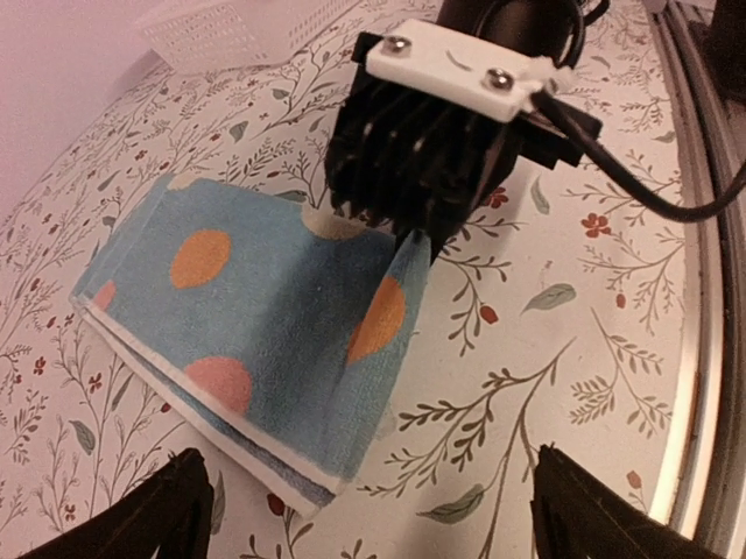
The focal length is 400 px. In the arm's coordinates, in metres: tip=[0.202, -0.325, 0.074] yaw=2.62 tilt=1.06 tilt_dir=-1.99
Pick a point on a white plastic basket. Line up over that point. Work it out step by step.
White plastic basket: at (201, 35)
Where the gripper would land: (402, 490)
Offset right in the picture ≈ -0.188 m
Offset up in the picture ≈ 0.407 m
Picture right, in the arm's axes = (cos(yaw), sin(yaw)) = (cos(2.62), sin(2.62)) = (-0.867, 0.498)
Picture up, in the arm's axes = (-sin(yaw), cos(yaw)) = (-0.498, -0.867)
Move = offset right × picture right + offset up × picture up = -0.188 × (-0.867, 0.498) + 0.407 × (-0.498, -0.867) = (-0.040, -0.446) m
Target = tip + move = (0.202, -0.325) + (-0.040, -0.446) = (0.162, -0.771) m
Distance to move = √((-0.040)² + (-0.446)²) = 0.448 m
Lined up already (within 0.02 m)? 0.448 ≥ 0.02, so no
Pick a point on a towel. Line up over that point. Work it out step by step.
Towel: at (262, 311)
Where the gripper would land: (402, 490)
Offset right in the picture ≈ -0.068 m
Offset up in the picture ≈ 0.088 m
Picture right, in the arm's axes = (cos(yaw), sin(yaw)) = (cos(2.62), sin(2.62)) = (-0.867, 0.498)
Picture up, in the arm's axes = (-sin(yaw), cos(yaw)) = (-0.498, -0.867)
Move = offset right × picture right + offset up × picture up = -0.068 × (-0.867, 0.498) + 0.088 × (-0.498, -0.867) = (0.015, -0.110) m
Target = tip + move = (0.202, -0.325) + (0.015, -0.110) = (0.217, -0.435) m
Distance to move = √(0.015² + (-0.110)²) = 0.111 m
Lined up already (within 0.02 m)? 0.111 ≥ 0.02, so no
